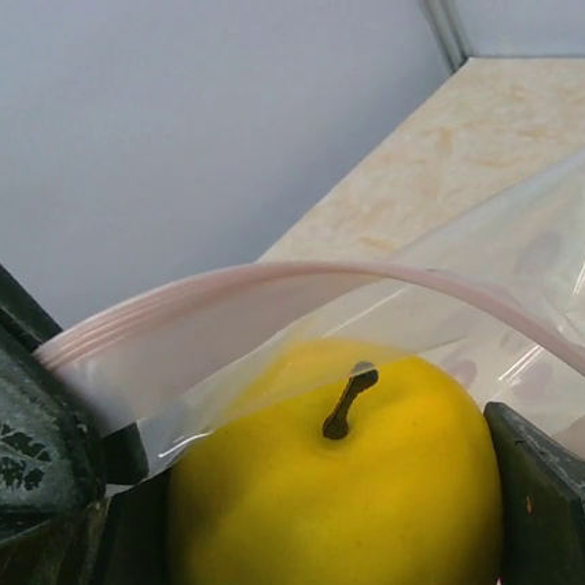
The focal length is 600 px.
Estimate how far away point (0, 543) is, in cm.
6.5
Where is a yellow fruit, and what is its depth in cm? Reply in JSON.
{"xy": [333, 534], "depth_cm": 9.9}
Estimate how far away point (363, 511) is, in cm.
10.1
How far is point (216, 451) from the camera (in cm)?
11.0
